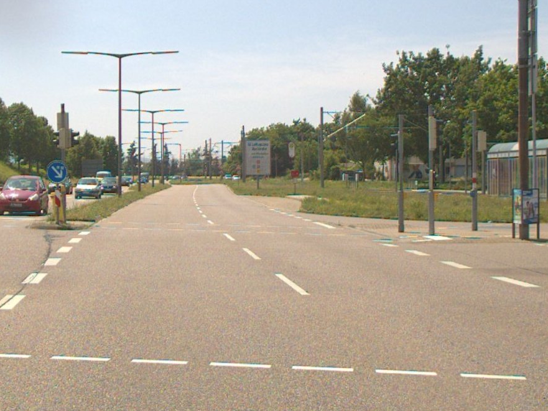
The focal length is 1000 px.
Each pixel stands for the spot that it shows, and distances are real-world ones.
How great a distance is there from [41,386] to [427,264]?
12.6 metres

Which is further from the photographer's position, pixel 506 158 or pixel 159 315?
pixel 506 158

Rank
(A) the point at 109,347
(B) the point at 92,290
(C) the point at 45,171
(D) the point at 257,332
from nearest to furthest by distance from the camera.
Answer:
(A) the point at 109,347 < (D) the point at 257,332 < (B) the point at 92,290 < (C) the point at 45,171

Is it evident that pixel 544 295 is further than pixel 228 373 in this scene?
Yes

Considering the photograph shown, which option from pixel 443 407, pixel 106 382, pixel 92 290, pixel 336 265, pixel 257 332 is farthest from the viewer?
pixel 336 265

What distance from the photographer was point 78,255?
19730mm

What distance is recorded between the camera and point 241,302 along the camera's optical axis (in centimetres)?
1256

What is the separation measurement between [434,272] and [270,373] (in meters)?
9.62

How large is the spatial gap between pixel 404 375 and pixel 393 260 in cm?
1183

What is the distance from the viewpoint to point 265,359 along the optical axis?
864 cm

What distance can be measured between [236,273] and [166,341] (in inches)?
275

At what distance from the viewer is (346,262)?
62.9 feet

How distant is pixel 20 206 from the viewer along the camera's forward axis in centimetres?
3835

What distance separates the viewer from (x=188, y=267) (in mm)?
17494

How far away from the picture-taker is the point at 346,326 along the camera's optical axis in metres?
10.7

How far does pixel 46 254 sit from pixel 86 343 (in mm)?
10703

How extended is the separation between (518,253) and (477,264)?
3113 mm

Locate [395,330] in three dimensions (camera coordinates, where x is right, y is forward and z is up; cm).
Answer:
(124, 1047, -122)

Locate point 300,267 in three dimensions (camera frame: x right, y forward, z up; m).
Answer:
(0.46, 17.79, -1.04)

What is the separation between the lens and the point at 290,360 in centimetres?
862

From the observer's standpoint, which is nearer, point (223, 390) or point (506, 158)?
point (223, 390)

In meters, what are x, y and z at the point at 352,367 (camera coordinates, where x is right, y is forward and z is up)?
(0.63, 8.33, -1.26)

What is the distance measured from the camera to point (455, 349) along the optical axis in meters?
9.41
